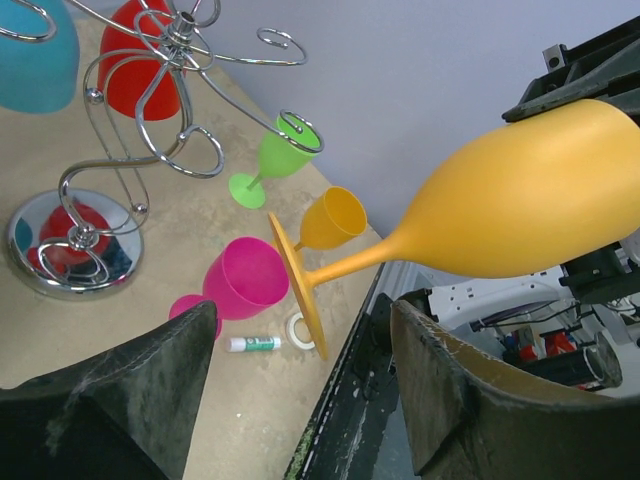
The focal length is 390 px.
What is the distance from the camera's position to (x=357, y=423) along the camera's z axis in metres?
0.615

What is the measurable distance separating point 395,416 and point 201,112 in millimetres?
654

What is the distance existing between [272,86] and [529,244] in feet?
2.529

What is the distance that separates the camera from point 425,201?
0.190m

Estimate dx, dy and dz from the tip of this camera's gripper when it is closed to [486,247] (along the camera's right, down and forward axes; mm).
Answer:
(82, -23, 30)

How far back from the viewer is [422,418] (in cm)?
10.3

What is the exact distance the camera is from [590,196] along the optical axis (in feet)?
0.545

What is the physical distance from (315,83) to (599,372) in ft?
2.728

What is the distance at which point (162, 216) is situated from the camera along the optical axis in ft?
1.874

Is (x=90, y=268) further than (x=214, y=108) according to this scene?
No

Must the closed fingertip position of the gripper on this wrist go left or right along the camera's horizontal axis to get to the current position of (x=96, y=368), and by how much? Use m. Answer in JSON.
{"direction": "left", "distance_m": 0.040}

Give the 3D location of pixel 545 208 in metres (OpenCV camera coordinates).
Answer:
(0.095, -0.015, 0.167)

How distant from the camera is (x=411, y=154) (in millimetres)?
811

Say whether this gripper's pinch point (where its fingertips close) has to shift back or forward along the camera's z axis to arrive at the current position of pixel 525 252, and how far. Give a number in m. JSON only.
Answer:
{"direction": "forward", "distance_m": 0.028}

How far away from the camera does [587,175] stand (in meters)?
0.166

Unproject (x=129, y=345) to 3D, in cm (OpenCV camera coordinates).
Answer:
(-4.9, 2.6, 9.7)

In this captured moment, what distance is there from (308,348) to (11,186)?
45.1 cm

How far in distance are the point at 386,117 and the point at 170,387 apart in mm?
762

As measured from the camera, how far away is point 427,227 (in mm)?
186

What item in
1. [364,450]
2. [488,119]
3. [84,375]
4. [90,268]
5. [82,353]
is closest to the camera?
[84,375]

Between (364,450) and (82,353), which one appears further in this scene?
(364,450)

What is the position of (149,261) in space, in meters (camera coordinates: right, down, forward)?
(-0.239, 0.025, 0.528)

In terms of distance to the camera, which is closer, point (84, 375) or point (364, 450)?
point (84, 375)

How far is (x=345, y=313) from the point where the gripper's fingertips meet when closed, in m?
0.587

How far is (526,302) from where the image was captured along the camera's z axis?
559 mm

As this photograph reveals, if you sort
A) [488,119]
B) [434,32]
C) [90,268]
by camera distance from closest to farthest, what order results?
[90,268] < [434,32] < [488,119]

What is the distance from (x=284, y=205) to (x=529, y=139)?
0.603 meters
